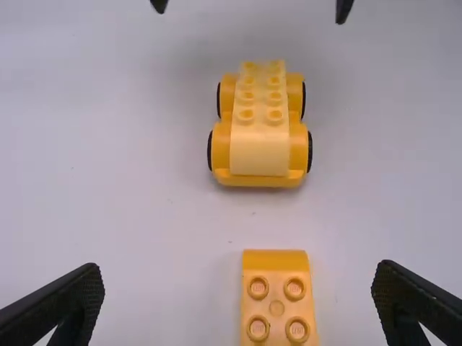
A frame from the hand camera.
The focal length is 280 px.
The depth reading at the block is 121 mm.
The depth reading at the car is 150 mm.
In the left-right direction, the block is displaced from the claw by 17 mm to the right.
